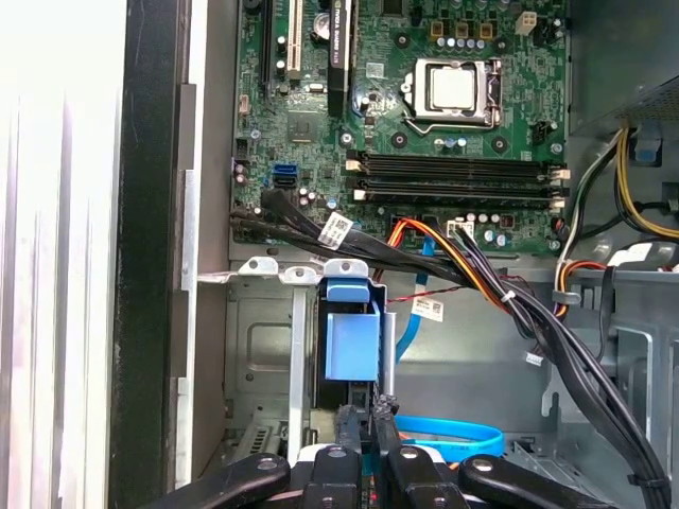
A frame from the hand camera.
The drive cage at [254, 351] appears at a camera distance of 31.5 cm.
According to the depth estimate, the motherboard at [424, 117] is 30.4 cm from the camera.
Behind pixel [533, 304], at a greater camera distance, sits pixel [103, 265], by 6.4 cm.
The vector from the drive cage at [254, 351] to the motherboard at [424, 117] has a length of 21.4 cm.
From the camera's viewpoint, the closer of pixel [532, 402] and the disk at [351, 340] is the disk at [351, 340].
